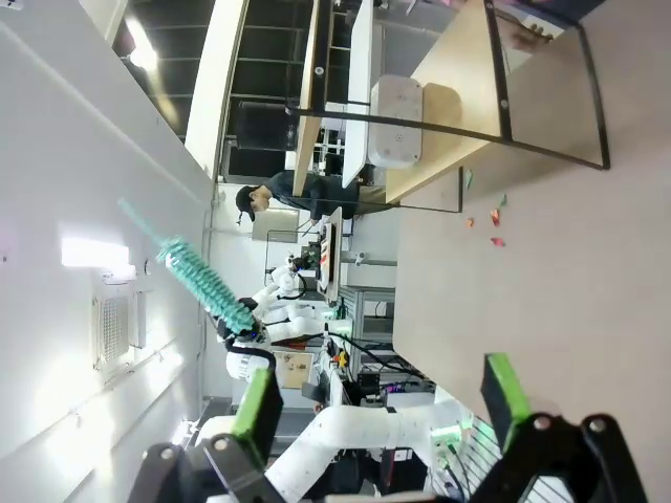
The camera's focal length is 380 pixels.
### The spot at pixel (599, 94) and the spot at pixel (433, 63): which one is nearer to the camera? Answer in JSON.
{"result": "spot at pixel (599, 94)"}

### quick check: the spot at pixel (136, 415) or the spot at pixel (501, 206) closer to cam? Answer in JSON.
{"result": "spot at pixel (501, 206)"}

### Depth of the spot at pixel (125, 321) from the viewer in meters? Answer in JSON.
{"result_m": 2.87}

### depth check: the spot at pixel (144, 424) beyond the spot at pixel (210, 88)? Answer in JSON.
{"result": false}

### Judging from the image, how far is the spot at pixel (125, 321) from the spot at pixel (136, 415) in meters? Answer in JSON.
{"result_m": 0.91}

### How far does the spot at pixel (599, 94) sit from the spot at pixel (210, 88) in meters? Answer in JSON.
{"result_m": 5.96}

